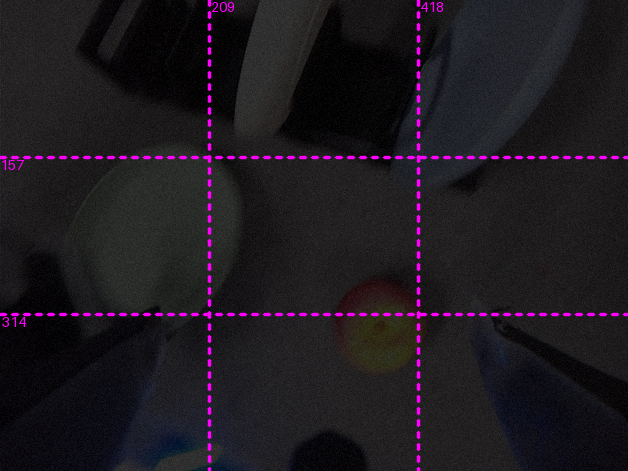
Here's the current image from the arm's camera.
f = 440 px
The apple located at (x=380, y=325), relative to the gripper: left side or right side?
right
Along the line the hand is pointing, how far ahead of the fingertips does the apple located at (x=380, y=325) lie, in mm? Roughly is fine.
167
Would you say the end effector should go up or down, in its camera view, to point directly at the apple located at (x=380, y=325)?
down
